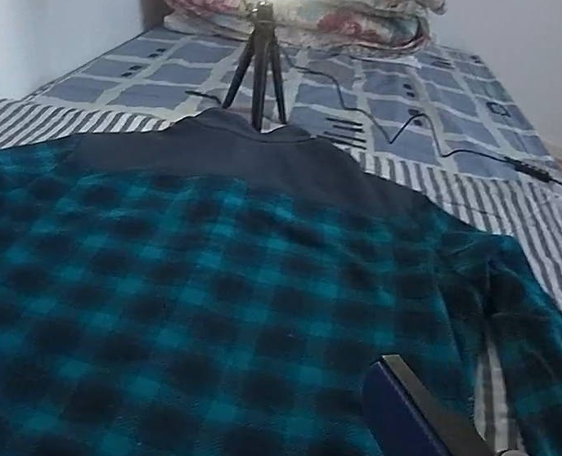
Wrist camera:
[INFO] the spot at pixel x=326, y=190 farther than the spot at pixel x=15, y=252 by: 18.4 centimeters
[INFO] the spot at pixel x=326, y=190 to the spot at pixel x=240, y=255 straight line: 17.1 centimeters
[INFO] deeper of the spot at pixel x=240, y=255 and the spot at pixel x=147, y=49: The spot at pixel x=147, y=49
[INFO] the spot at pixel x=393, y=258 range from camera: 52.4 centimeters
